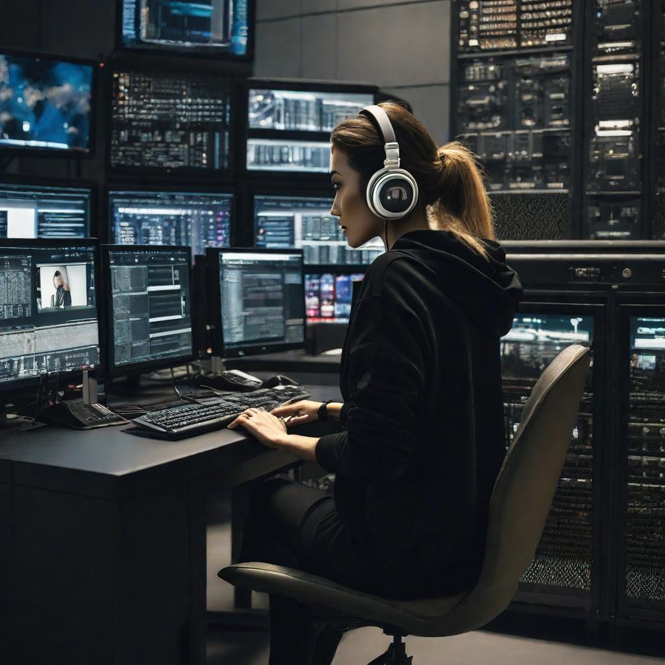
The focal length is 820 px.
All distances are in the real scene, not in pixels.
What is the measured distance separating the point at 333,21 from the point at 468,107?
230 centimetres

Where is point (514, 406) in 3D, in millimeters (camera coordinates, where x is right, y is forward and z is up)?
(590, 2659, -240)

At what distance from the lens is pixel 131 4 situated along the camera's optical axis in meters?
3.22

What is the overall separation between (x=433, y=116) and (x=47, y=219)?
8.24 feet

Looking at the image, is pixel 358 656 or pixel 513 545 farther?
pixel 358 656

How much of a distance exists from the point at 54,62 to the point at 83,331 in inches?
54.8

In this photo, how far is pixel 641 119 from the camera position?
2.62 m

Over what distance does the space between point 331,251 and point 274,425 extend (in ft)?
5.59

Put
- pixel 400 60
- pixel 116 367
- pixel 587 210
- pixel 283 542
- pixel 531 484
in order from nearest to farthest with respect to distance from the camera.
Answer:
pixel 531 484
pixel 283 542
pixel 116 367
pixel 587 210
pixel 400 60

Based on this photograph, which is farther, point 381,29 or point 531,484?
point 381,29

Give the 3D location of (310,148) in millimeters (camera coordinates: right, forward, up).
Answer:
(-91, 3389, 754)

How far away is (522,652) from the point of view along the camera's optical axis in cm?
242

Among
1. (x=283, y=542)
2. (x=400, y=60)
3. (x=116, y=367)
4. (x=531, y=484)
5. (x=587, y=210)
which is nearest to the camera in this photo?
(x=531, y=484)

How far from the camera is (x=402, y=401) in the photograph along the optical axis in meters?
1.34

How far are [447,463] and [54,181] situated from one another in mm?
2060

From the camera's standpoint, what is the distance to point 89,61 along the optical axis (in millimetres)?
3110

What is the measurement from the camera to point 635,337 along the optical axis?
2.57 meters

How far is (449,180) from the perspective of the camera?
5.40ft

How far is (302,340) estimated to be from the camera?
9.66 feet

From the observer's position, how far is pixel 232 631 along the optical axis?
252 centimetres

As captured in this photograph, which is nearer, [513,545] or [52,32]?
[513,545]

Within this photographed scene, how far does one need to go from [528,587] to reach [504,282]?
1438mm

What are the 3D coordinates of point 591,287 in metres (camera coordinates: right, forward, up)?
(0.79, 2.49, 0.14)
